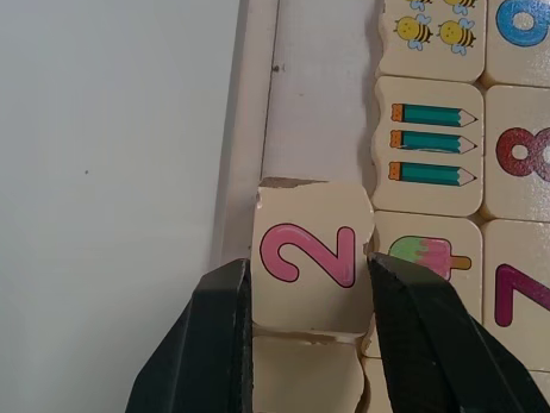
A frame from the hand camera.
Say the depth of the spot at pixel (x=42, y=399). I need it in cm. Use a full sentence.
The depth of the spot at pixel (x=42, y=399) is 10.9cm.

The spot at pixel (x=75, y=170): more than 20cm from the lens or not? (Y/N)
N

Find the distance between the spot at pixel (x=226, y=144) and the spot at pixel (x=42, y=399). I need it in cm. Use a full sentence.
From the spot at pixel (x=226, y=144) to the spot at pixel (x=42, y=399) it is 7.6cm.

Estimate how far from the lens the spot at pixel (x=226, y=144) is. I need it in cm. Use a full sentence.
Seen from the camera, the spot at pixel (x=226, y=144) lies at a depth of 12.2cm.

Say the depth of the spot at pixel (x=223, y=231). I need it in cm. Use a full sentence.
The camera is separated from the spot at pixel (x=223, y=231) by 11.7cm.

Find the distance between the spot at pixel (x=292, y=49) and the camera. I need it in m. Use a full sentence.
The distance between the lens and the spot at pixel (x=292, y=49) is 0.127m.

